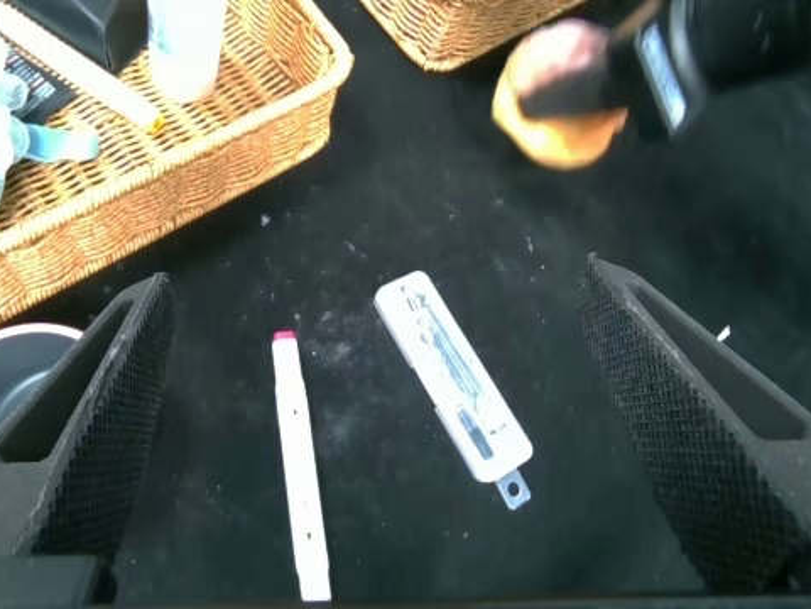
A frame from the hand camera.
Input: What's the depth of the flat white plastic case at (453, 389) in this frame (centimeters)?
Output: approximately 31.1 centimetres
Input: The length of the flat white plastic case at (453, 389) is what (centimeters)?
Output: approximately 14.5 centimetres
